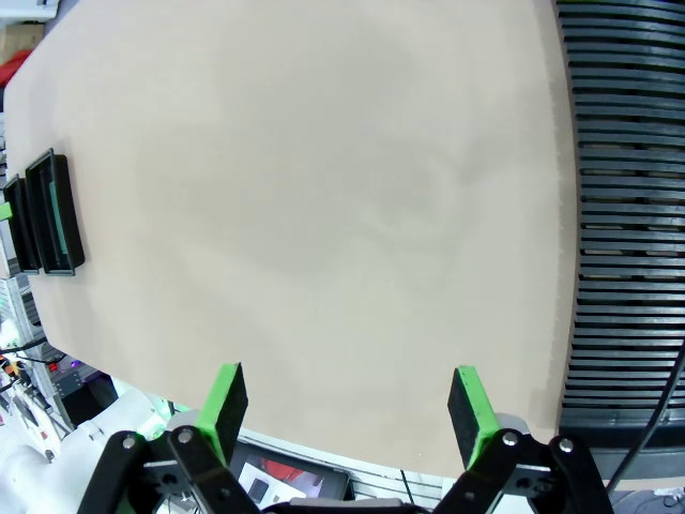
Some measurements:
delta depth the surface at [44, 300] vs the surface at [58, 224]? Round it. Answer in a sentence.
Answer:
That's about 13 centimeters.
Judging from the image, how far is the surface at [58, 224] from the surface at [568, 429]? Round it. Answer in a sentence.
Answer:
The distance is about 71 centimeters.
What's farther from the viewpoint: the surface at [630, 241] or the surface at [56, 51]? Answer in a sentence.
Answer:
That would be the surface at [56, 51].
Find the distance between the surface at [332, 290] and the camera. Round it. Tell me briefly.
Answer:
31 centimeters.
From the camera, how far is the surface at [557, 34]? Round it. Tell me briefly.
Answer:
About 18 centimeters.
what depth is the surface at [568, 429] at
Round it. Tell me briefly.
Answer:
About 22 centimeters from the camera.
